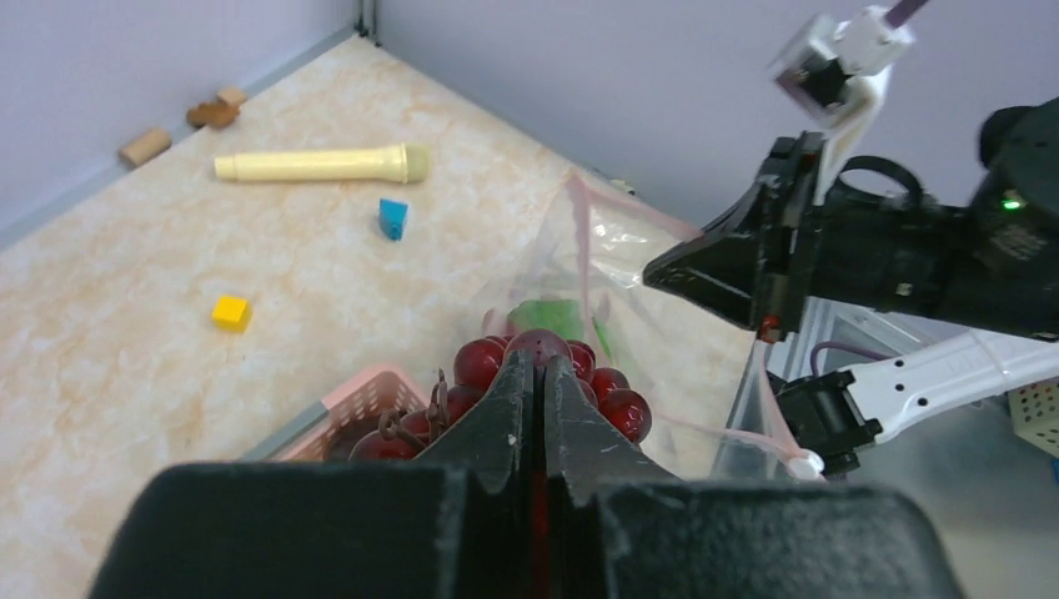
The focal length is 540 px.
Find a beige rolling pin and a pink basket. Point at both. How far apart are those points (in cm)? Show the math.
Beige rolling pin: at (395, 162), depth ≈ 63.3 cm
Pink basket: at (380, 389), depth ≈ 47.3 cm
Difference in the image plane ≈ 24.2 cm
Depth difference = 63.3 − 47.3 = 16.0 cm
Straight-line distance = √(difference in the image plane² + depth difference²) = √(24.2² + 16.0²) = 29.0 cm
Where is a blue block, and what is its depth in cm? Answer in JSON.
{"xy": [391, 209], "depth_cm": 60.4}
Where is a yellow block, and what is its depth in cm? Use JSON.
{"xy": [232, 311], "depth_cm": 50.5}
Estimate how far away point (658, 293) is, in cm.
68.3
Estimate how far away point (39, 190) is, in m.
0.537
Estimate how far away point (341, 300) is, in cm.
56.7
